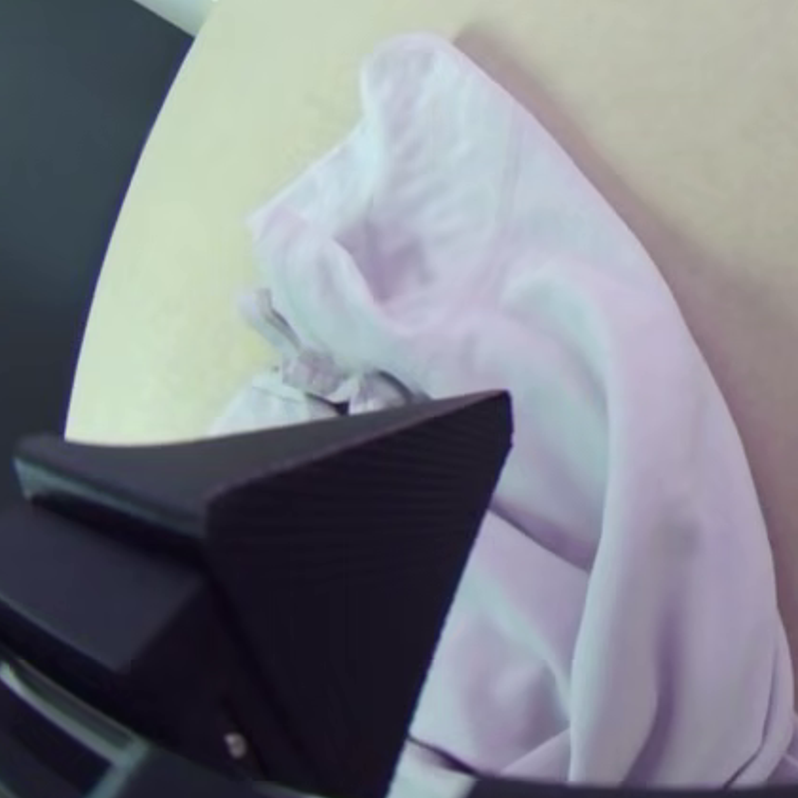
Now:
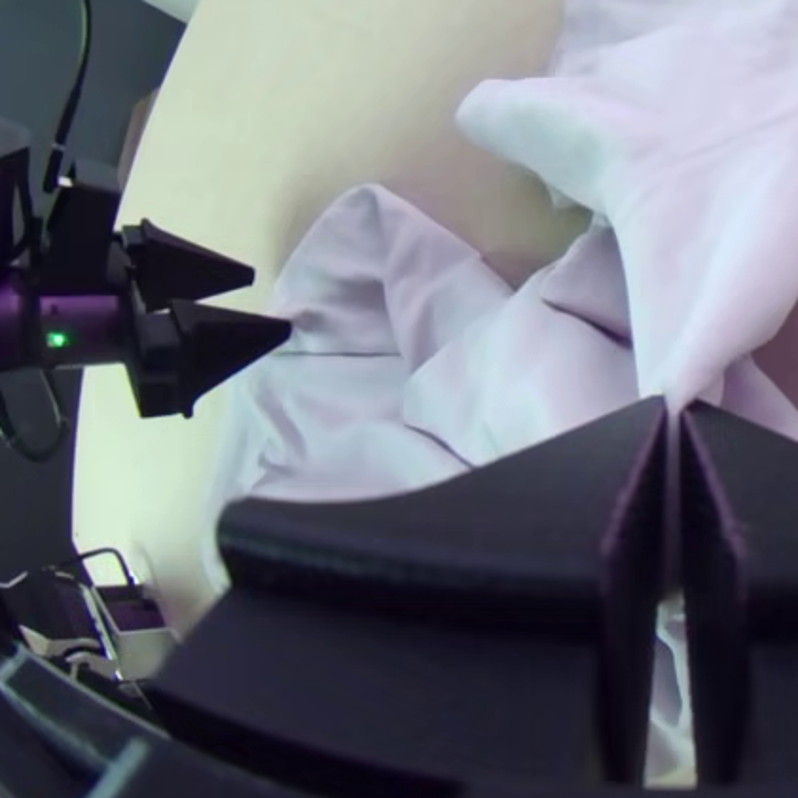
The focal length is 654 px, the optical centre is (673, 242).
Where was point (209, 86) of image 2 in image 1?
[188, 163]
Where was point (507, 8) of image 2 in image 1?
[574, 143]
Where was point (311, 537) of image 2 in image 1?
on the gripper
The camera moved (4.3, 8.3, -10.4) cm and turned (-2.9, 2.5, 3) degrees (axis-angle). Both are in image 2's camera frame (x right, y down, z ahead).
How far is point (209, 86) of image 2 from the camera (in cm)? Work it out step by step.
Match in image 1: (188, 163)
Lens distortion: too large to triangulate
Depth by eye: about 45.8 cm
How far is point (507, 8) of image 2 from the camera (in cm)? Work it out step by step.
Match in image 1: (574, 143)
Lens distortion: too large to triangulate
Depth by eye: about 33.0 cm
